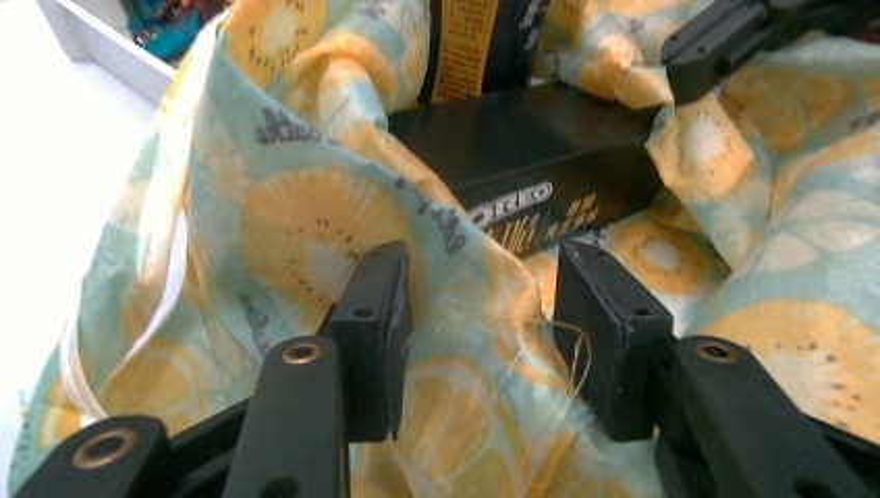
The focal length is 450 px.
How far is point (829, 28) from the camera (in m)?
0.17
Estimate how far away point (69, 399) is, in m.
0.09
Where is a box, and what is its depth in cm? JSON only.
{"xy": [530, 169], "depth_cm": 15.7}
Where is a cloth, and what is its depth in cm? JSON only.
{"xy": [301, 231], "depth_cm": 9.8}
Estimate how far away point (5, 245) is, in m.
0.17
